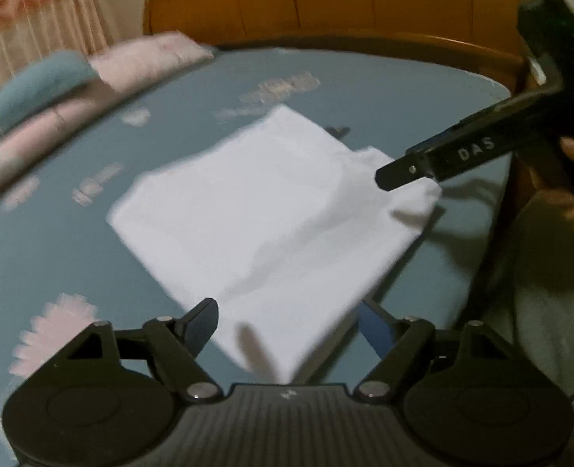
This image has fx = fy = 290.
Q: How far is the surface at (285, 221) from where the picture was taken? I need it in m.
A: 0.254 m
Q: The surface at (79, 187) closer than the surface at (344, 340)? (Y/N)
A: N
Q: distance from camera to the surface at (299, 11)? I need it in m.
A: 0.703 m
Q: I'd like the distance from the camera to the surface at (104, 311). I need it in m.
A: 0.230 m
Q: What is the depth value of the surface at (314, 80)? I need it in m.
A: 0.535 m
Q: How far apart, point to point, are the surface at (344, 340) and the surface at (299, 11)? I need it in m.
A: 0.903 m
